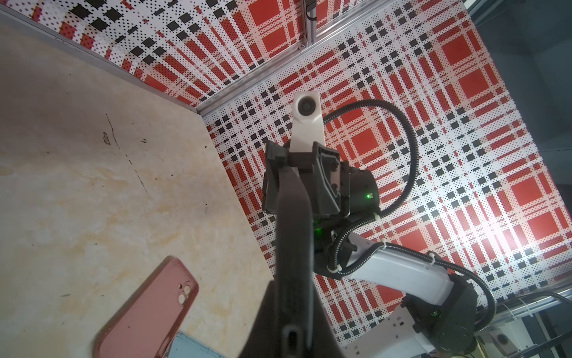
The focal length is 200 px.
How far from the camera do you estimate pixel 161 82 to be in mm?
556

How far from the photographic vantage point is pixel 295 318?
5.4 centimetres

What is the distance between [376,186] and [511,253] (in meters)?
0.722

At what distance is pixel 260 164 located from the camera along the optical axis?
74.6cm

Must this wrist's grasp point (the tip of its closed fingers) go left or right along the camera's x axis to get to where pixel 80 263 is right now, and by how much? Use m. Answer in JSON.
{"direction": "left", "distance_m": 0.238}

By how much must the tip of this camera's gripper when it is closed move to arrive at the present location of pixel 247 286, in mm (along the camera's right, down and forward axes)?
(-110, 210, 420)

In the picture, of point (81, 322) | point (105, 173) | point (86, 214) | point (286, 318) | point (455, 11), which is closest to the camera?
point (286, 318)

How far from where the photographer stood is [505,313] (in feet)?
2.090

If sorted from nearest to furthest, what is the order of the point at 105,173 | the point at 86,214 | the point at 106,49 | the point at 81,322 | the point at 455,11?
1. the point at 81,322
2. the point at 86,214
3. the point at 105,173
4. the point at 106,49
5. the point at 455,11

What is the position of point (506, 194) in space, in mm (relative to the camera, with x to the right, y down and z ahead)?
(691, 50, 642)

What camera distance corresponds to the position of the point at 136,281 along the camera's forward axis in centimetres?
27.6

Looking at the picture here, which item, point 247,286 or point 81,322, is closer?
point 81,322

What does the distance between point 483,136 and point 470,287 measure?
54.5 centimetres

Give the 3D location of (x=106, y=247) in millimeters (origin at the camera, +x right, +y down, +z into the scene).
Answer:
(-238, 85, 261)

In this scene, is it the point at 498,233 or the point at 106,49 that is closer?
the point at 106,49

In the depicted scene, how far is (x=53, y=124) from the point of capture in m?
0.266

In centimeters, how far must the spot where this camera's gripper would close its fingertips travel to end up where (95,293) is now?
26.9

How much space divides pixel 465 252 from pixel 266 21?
2.972 ft

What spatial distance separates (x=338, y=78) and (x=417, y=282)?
23.83 inches

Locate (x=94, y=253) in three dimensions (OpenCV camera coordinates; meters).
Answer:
(-0.239, 0.087, 0.245)

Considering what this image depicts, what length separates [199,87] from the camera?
2.128ft

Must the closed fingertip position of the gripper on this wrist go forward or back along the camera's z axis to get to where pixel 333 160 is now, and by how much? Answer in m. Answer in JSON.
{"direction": "forward", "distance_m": 0.113}

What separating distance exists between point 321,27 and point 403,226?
0.679 meters

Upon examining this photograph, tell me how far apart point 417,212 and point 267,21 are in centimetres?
71.7

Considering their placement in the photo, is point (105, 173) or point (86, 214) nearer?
point (86, 214)

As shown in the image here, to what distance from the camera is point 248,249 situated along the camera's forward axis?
1.988 ft

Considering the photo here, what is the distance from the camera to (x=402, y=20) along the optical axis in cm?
66.5
